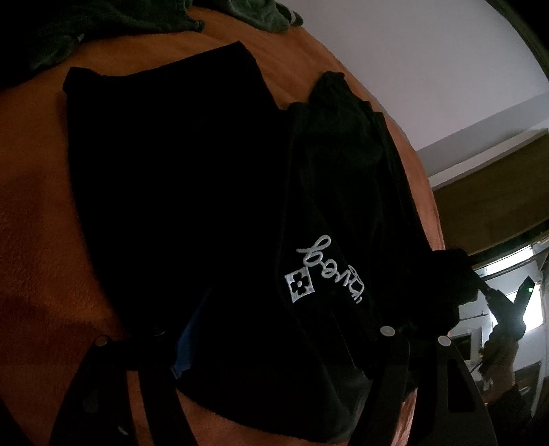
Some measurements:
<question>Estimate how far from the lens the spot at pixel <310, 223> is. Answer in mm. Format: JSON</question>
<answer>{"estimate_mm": 151}</answer>
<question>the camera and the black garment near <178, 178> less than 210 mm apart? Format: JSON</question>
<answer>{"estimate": true}</answer>
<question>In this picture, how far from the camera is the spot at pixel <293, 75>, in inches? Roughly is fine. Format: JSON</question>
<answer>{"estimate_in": 12}</answer>
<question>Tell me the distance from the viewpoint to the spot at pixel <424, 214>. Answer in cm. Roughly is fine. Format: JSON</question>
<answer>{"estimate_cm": 56}</answer>
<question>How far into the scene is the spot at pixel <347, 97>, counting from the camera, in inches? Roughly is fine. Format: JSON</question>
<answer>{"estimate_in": 14}</answer>
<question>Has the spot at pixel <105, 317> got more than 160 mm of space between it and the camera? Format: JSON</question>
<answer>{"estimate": false}</answer>
